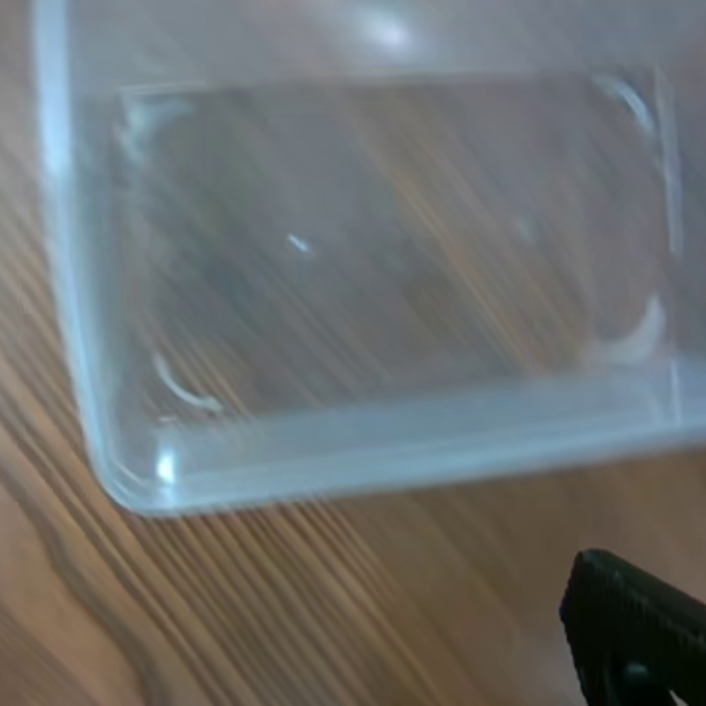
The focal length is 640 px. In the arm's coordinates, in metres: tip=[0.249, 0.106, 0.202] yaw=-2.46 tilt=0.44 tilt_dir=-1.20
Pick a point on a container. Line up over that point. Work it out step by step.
Container: pixel (471, 236)
Spot straight below the gripper: (203, 406)
Gap right in the picture ≈ 0.137 m
Gap up in the picture ≈ 0.087 m
Picture right, in the arm's axes = (cos(yaw), sin(yaw)) = (cos(-2.46), sin(-2.46)) = (-0.777, -0.630)
Picture up, in the arm's axes = (-sin(yaw), cos(yaw)) = (0.630, -0.777)
Move = gap right × picture right + gap up × picture up = 0.137 × (-0.777, -0.630) + 0.087 × (0.630, -0.777) = (-0.052, -0.154) m
New position = tip + move = (0.249, 0.106) + (-0.052, -0.154) = (0.197, -0.048) m
Distance to move = √((-0.052)² + (-0.154)²) = 0.163 m
Already lined up (within 0.02 m)? 0.163 ≥ 0.02, so no
